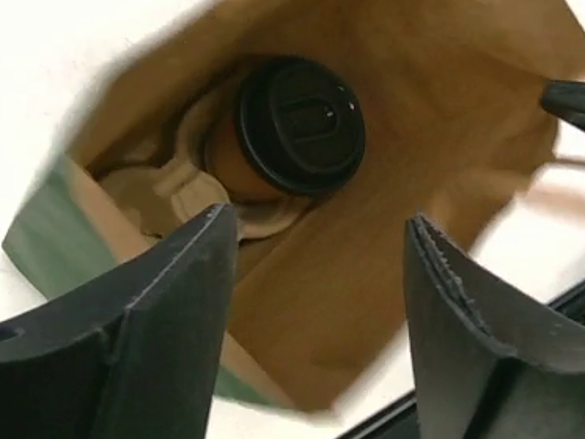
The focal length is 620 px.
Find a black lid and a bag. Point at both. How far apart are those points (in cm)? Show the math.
Black lid: at (301, 129), depth ≈ 35.5 cm
Bag: at (430, 7), depth ≈ 31.7 cm
Offset in the image plane ≈ 9.2 cm
Depth offset = 35.5 - 31.7 = 3.8 cm
Straight-line distance = √(offset in the image plane² + depth offset²) = √(9.2² + 3.8²) = 10.0 cm
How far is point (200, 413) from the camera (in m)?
0.117
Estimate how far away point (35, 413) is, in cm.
5.5
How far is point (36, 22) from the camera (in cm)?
42.2
